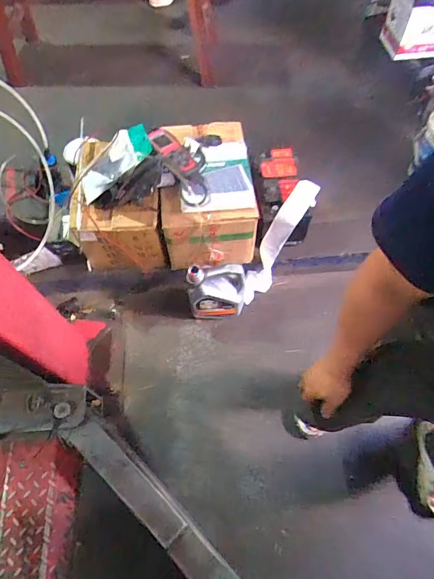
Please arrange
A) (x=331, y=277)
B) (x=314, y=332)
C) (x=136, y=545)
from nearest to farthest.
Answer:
(x=136, y=545) < (x=314, y=332) < (x=331, y=277)

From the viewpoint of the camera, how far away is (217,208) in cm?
121.5

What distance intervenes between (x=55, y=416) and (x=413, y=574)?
1123 millimetres

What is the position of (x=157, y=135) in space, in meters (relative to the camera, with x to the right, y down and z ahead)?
(-0.191, -0.492, 1.247)

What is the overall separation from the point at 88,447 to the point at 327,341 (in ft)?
2.72

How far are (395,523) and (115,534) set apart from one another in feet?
2.76

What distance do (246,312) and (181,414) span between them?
1.448ft

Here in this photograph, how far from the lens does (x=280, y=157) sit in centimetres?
141.5

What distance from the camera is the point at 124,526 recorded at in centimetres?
117.2

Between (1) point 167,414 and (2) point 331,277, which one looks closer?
(1) point 167,414

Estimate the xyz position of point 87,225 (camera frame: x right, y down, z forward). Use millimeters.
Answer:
(-407, -200, 1225)

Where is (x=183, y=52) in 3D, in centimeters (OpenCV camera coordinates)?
(-17.6, -125.6, 206.4)

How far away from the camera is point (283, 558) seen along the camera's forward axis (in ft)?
3.74

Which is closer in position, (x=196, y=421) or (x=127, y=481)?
(x=127, y=481)

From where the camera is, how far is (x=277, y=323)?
4.723 ft

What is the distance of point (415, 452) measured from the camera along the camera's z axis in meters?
1.23

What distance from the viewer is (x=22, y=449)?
121.5 cm

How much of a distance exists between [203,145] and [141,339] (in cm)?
71.7

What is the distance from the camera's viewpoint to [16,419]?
109.9 cm

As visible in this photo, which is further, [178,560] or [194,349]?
[194,349]

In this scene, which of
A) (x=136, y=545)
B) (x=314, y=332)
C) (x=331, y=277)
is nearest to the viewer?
(x=136, y=545)

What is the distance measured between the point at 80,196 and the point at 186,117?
3.547 ft

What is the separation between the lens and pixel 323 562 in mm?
1144
